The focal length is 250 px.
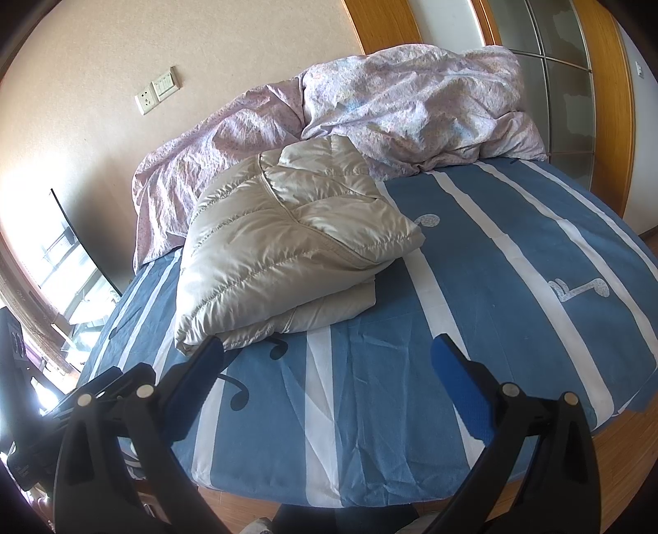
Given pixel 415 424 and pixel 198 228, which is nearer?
pixel 415 424

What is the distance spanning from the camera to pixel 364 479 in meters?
0.14

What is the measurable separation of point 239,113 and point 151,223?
0.39m

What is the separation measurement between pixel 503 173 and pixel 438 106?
0.19 m

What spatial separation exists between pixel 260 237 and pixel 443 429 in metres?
0.24

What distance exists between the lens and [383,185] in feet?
1.61

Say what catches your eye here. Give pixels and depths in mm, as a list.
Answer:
- blue sheet (513, 308): 207 mm

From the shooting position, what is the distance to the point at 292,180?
30.3 centimetres

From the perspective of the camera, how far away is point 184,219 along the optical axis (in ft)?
1.79

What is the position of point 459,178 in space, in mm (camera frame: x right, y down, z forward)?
(265, -180, 439)

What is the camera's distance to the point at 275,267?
0.23m

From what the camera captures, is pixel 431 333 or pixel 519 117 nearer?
pixel 431 333

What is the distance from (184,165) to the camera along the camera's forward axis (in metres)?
0.53

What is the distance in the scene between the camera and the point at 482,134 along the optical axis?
0.42 meters

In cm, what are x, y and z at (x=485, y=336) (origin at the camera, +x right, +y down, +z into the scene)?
(15.0, 6.6, 20.0)

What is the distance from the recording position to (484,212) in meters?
0.33

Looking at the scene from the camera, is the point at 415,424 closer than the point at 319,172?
Yes

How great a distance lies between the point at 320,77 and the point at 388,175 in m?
0.27
